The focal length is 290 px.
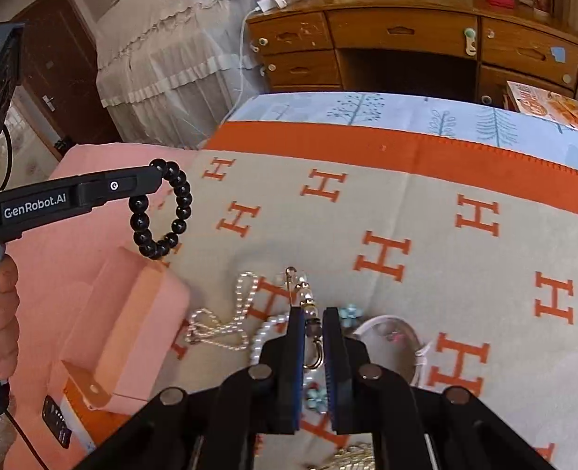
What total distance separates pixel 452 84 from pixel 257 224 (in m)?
0.90

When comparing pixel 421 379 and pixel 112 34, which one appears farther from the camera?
pixel 112 34

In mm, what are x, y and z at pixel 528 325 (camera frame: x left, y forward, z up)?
(-198, 168, -75)

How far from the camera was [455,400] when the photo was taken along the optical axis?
60 mm

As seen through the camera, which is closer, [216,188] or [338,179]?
[338,179]

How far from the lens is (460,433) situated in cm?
4.7

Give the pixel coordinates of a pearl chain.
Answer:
[236,316]

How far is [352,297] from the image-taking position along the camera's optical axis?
24.0 cm

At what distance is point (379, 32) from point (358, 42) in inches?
3.49

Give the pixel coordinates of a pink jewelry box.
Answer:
(133, 316)

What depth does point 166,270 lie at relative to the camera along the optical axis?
27.0cm

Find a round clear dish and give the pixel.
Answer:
(386, 332)

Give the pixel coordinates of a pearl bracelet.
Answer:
(264, 334)

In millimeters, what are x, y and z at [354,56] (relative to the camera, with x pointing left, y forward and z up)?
(-230, 896, 667)

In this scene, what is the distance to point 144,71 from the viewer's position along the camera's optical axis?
49.91 inches

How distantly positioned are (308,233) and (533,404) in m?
0.27

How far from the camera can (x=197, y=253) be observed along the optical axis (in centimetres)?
33.0

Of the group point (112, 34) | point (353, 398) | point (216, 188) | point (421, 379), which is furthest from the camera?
point (112, 34)

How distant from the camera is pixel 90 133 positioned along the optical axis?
2.44 metres

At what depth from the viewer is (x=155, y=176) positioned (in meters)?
0.18

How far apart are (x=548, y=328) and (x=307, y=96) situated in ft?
1.61
